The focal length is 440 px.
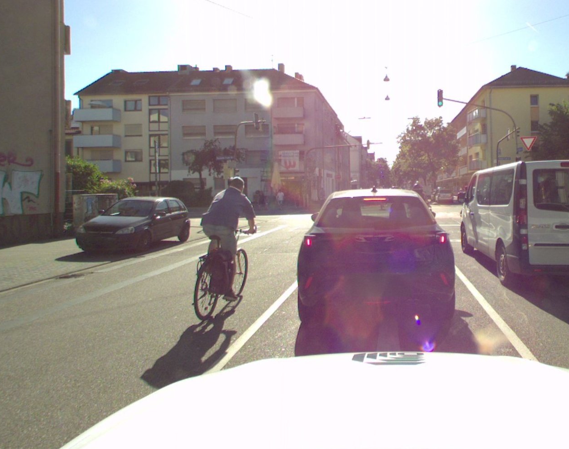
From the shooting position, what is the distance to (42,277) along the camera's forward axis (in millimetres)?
9675

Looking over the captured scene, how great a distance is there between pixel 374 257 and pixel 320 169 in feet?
148

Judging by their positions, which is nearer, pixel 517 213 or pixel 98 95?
pixel 517 213

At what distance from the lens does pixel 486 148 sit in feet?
143

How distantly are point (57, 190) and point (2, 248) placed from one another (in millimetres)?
2877

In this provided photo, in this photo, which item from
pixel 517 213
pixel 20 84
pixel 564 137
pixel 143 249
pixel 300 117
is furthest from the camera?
pixel 300 117

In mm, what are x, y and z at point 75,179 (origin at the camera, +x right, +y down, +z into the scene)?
(-7829, -1860, 19473)

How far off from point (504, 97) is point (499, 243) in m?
42.3

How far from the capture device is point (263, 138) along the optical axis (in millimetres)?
48386

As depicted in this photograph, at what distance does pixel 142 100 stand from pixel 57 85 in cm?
3709

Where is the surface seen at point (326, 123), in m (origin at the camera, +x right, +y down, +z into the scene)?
(5.61, -12.55, 54.28)

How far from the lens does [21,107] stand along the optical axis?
14979mm

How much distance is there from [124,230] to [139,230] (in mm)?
341

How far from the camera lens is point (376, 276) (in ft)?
14.9

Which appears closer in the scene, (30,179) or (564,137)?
(30,179)

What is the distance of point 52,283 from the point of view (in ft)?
29.9

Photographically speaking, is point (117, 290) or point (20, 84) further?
point (20, 84)

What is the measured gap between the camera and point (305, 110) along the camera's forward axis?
47.0 metres

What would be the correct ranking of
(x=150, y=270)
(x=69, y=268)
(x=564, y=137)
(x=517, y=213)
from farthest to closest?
(x=564, y=137), (x=69, y=268), (x=150, y=270), (x=517, y=213)

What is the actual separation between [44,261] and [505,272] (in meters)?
10.3

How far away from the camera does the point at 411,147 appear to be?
52.3 metres

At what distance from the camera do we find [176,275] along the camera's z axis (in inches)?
360

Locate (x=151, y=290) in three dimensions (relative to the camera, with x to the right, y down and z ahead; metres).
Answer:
(-1.97, 1.00, 7.73)
